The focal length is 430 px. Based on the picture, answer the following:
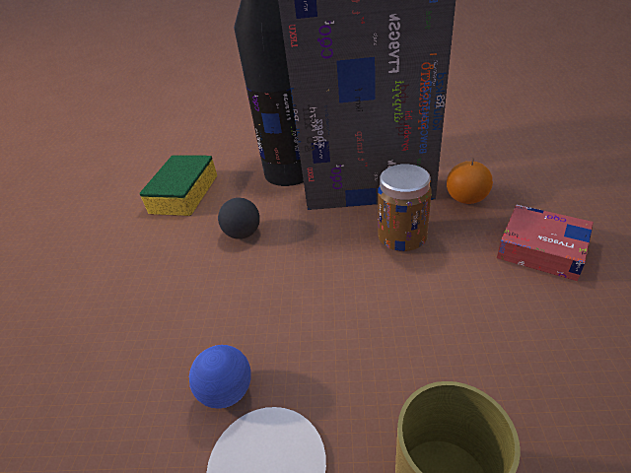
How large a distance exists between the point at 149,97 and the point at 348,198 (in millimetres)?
694

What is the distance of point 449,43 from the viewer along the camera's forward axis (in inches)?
18.91

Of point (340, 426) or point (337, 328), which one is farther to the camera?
point (337, 328)

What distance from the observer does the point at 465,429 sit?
33.2cm

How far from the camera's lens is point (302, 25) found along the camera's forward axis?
1.533 feet

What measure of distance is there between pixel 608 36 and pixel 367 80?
91.1 centimetres

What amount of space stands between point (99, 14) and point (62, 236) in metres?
1.696

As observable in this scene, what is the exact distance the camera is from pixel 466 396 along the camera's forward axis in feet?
1.001

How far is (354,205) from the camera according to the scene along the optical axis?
0.626 meters

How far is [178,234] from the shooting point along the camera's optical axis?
61.9 cm

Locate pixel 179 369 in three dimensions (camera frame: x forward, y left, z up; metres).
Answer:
(0.444, 0.141, -0.138)

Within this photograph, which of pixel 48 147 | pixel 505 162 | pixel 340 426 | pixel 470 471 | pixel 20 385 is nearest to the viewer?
pixel 470 471

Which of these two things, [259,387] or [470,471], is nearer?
[470,471]

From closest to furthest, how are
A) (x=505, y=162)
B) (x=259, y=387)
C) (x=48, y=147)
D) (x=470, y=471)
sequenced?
(x=470, y=471)
(x=259, y=387)
(x=505, y=162)
(x=48, y=147)

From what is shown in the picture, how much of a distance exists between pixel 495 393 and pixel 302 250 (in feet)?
0.924

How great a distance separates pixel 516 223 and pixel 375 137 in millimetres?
204

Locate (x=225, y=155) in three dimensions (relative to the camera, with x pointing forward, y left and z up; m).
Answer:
(0.786, 0.166, 0.150)

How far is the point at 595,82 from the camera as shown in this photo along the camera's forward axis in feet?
2.838

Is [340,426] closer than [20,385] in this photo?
Yes

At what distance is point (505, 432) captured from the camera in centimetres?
28.5

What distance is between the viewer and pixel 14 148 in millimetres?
901

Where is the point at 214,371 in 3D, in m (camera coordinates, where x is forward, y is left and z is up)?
(0.374, 0.089, -0.118)

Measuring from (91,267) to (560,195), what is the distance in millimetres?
658
